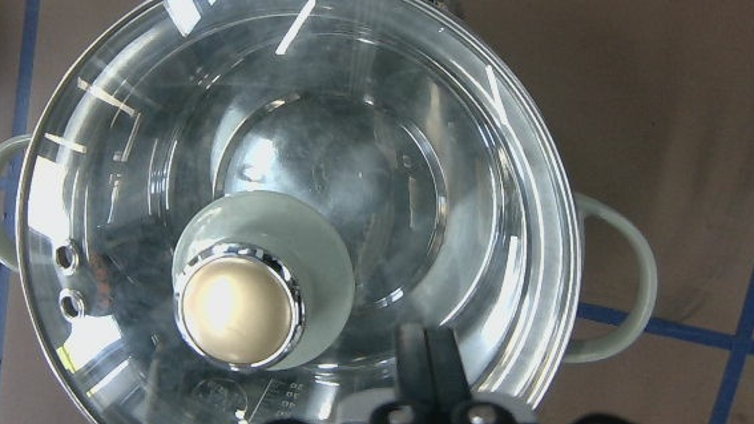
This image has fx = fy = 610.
> In this image, is the tan-topped knob at pixel (x=238, y=305) less than 0.051 metres from the tips of the fingers? (Y/N)
N
